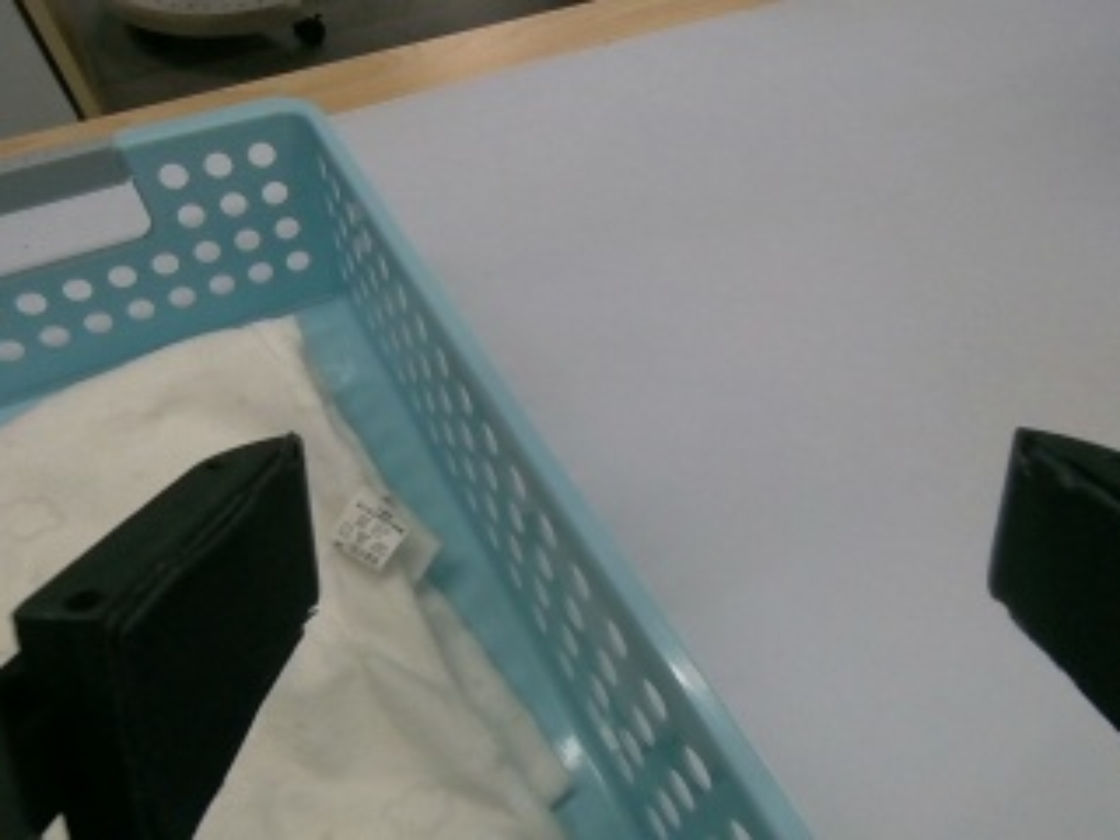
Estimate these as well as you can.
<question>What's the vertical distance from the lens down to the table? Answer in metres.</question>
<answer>0.225m.</answer>
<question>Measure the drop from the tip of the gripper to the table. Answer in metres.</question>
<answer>0.131m.</answer>
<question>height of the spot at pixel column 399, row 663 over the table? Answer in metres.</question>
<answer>0.021m.</answer>
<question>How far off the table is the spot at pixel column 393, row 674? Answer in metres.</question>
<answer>0.023m.</answer>
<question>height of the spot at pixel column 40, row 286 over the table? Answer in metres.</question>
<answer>0.043m.</answer>
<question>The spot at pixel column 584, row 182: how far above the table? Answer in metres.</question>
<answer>0.000m.</answer>
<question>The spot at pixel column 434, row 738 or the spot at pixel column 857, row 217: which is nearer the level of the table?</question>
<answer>The spot at pixel column 857, row 217.</answer>
